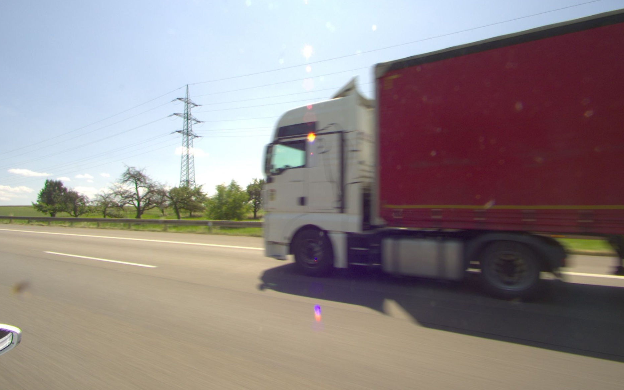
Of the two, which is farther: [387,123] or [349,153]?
[387,123]

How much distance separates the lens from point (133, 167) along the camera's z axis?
50171 millimetres

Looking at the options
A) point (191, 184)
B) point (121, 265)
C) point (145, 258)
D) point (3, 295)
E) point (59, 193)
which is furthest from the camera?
point (191, 184)

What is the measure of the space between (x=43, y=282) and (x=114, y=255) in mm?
3656

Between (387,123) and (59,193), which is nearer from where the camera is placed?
(387,123)

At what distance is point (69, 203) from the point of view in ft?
207

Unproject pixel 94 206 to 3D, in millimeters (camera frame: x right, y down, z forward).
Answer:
(-41344, 2081, 61841)

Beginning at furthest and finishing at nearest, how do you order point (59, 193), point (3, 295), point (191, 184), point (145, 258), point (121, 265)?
point (191, 184) → point (59, 193) → point (145, 258) → point (121, 265) → point (3, 295)

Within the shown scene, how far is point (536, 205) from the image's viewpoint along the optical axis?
4866mm

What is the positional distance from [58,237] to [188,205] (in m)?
31.7

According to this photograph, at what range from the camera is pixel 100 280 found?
6492 mm

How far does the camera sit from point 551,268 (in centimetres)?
494

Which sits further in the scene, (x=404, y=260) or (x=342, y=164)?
(x=342, y=164)

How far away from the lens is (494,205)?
5122mm

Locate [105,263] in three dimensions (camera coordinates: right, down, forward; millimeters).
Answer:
(-5333, 1706, 8384)

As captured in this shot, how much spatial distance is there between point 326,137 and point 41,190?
266 feet

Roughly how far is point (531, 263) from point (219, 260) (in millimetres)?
7138

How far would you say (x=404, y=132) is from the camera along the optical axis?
5.95m

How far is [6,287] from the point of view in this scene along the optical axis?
19.7 feet

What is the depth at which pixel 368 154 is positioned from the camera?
6.33 metres

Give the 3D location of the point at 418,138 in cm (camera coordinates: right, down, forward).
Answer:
(187, -96, 579)

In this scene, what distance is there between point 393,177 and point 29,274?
27.3 feet

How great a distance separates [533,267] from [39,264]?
435 inches
